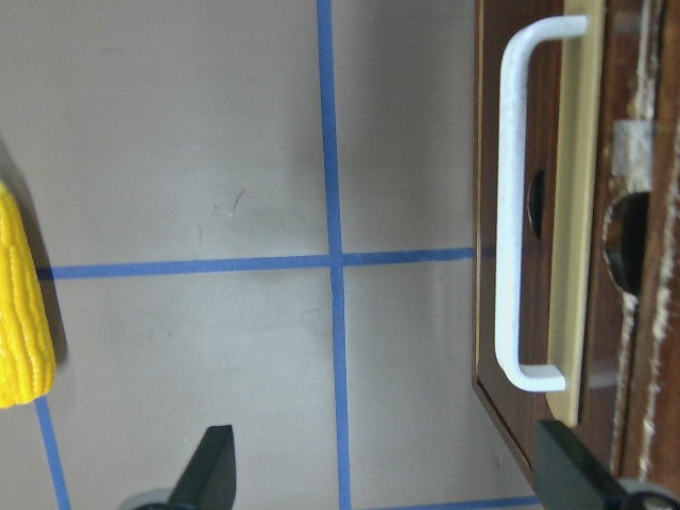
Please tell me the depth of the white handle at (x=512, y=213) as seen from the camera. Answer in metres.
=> 0.220 metres.
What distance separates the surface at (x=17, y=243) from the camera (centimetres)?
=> 33.8 centimetres.
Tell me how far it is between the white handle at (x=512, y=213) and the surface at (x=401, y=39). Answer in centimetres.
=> 18.3 centimetres.
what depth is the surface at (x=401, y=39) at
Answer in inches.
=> 13.5 inches.
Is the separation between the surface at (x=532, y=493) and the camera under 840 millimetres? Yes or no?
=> Yes.
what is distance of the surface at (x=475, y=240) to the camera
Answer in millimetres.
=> 378 millimetres.
